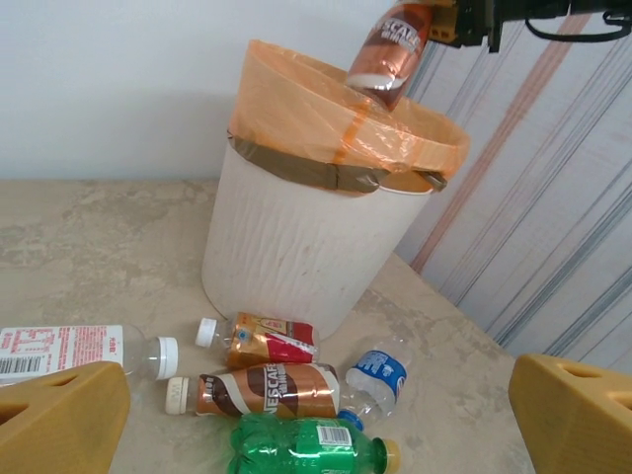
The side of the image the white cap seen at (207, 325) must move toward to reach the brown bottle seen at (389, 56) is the right.
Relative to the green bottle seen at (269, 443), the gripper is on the right.
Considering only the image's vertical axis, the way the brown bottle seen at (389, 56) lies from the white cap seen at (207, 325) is up.
